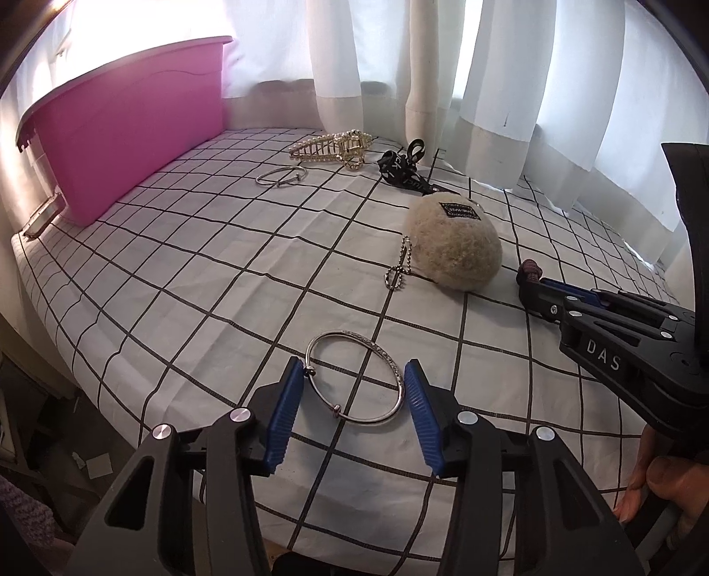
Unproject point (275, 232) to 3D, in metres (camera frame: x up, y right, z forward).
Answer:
(0.049, -0.060, 0.196)

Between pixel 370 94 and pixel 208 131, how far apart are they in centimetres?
27.0

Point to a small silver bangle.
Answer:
[282, 175]

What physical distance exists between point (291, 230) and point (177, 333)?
0.111 metres

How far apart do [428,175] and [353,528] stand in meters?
0.316

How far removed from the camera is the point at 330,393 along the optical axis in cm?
12.4

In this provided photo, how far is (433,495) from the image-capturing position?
0.093 metres

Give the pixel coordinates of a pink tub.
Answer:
(132,124)

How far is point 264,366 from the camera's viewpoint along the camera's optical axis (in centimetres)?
12.9

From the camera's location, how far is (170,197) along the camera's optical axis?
0.235m

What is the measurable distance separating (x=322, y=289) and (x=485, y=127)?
0.810 ft

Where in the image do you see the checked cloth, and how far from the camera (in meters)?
[200, 274], 0.165 meters

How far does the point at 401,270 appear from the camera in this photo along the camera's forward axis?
0.176m

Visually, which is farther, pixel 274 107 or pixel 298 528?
pixel 274 107

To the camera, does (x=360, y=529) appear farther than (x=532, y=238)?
No

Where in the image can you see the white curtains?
(442, 66)

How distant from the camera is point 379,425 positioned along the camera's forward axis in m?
0.115

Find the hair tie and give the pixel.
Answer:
(530,267)

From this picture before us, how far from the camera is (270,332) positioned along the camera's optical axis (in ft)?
0.466

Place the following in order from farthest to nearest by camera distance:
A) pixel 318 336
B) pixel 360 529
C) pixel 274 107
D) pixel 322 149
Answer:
pixel 274 107
pixel 322 149
pixel 318 336
pixel 360 529

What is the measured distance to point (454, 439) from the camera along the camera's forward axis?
0.223ft

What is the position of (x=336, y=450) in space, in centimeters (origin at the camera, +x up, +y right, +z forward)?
(-6.7, -0.8, 10.6)
